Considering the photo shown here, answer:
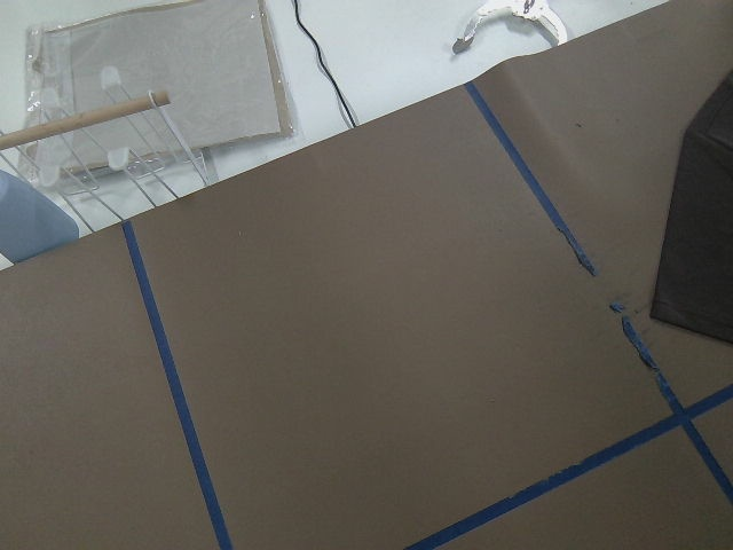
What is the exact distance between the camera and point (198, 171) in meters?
0.635

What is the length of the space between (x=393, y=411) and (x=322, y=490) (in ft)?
0.296

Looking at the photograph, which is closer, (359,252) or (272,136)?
(359,252)

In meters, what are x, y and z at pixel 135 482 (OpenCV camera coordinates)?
(-0.202, 0.179, 0.465)

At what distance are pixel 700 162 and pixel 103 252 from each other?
62.0 cm

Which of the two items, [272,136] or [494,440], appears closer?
[494,440]

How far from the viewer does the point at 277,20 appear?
769 millimetres

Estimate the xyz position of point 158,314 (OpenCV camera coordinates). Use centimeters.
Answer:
(-20.3, 3.5, 51.9)

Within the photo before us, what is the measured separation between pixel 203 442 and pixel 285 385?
0.087 metres

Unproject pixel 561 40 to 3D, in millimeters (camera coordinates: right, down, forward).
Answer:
(266, -324, 726)

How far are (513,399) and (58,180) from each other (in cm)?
59.5

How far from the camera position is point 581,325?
495mm

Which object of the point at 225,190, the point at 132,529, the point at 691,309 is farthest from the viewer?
the point at 225,190

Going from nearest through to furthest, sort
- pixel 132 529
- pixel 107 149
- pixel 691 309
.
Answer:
pixel 132 529 → pixel 691 309 → pixel 107 149

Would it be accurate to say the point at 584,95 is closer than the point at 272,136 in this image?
Yes

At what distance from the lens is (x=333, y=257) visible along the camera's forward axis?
53.0cm

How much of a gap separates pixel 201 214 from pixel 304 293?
0.465ft

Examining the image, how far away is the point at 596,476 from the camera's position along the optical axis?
0.450 metres

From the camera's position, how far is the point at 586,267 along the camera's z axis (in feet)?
1.688

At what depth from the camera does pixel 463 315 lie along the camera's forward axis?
50.4 cm

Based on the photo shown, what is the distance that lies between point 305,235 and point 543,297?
0.241 metres

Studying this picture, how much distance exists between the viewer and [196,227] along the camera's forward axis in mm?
548

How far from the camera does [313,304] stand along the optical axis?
0.515 metres
